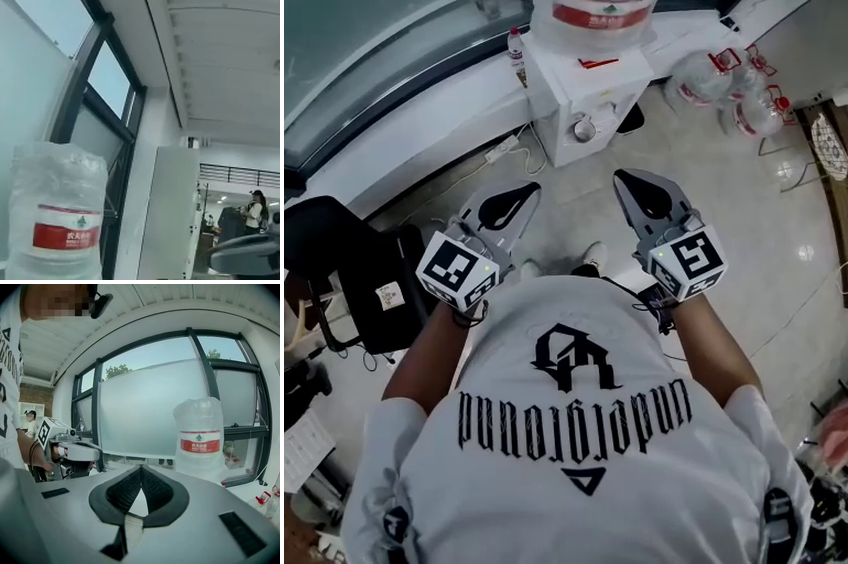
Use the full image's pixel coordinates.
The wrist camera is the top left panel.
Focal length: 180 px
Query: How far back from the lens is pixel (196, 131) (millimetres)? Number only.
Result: 3167
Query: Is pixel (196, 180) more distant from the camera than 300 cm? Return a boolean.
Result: False
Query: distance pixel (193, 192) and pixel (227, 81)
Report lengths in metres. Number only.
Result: 1.548
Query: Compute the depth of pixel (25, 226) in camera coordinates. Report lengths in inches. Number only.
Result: 14.0
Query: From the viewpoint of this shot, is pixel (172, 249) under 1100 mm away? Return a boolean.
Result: False
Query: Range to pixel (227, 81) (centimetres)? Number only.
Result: 219.2
